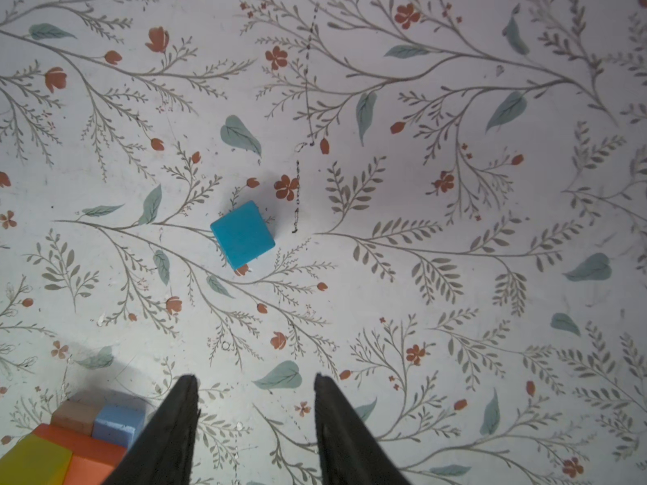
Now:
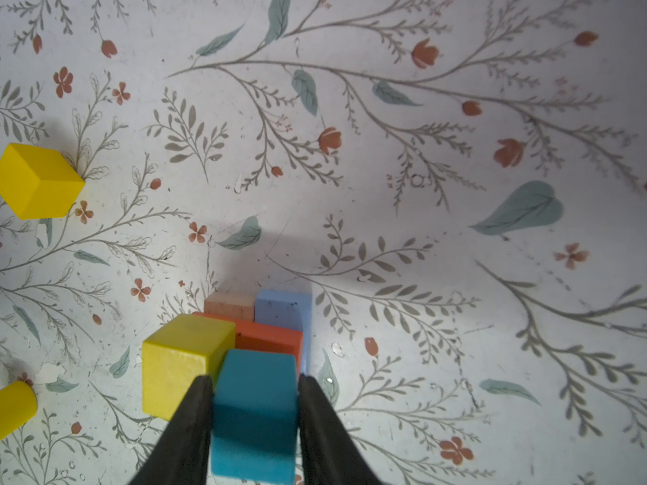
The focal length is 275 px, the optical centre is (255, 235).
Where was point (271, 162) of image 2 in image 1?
[129, 310]
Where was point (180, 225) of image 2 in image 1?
[45, 341]
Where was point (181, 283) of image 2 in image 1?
[37, 388]
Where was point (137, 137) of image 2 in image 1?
[16, 259]
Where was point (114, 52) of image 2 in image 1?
[7, 184]
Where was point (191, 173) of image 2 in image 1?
[61, 301]
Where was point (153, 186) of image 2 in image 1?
[25, 303]
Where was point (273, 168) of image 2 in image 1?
[130, 314]
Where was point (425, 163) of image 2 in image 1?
[232, 336]
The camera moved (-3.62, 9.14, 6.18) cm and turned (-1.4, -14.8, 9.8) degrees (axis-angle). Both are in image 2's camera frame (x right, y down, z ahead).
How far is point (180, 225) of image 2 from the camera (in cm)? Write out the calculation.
Same point in image 1: (45, 341)
Lens distortion: small, but non-square pixels can throw off triangulation
Depth by eye ≈ 16.6 cm
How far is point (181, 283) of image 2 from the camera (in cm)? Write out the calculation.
Same point in image 1: (37, 388)
Lens distortion: small, but non-square pixels can throw off triangulation
Depth by eye ≈ 17.0 cm
